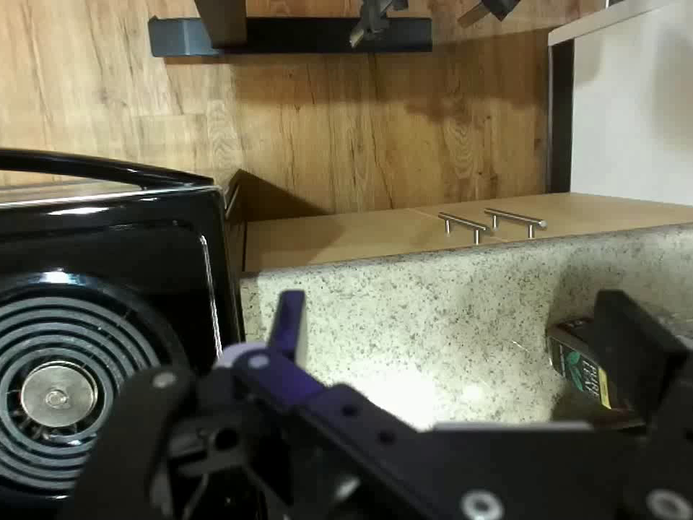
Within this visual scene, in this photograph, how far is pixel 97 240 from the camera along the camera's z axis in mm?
474

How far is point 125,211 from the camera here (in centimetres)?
47.4

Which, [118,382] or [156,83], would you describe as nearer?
[118,382]

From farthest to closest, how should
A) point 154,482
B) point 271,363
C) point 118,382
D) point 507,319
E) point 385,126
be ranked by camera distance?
1. point 385,126
2. point 507,319
3. point 118,382
4. point 271,363
5. point 154,482

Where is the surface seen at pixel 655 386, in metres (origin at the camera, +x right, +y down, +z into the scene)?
(0.076, 0.031, 0.128)

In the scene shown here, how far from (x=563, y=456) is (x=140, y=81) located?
4.634 ft

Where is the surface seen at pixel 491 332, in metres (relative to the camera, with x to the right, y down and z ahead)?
(0.173, 0.087, 0.629)

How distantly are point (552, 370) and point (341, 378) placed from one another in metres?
0.266

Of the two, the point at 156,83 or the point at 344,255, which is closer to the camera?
the point at 344,255

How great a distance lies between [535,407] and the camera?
0.659 meters

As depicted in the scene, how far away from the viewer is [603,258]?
0.642 meters

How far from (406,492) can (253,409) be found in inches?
1.76

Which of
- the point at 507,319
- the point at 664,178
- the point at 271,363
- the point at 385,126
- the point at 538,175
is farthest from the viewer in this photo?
the point at 538,175

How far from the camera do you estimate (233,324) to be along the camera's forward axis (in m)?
0.511

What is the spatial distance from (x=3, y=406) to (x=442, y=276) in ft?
1.476

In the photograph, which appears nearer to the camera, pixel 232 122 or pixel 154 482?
pixel 154 482

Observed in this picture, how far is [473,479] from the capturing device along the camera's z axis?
0.243ft

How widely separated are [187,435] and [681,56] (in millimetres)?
1260

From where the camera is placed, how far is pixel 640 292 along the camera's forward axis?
0.660 metres

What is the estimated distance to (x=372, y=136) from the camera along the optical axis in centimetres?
144.3

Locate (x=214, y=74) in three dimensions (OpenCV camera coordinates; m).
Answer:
(-0.332, -0.466, 1.337)

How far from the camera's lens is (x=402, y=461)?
0.080m
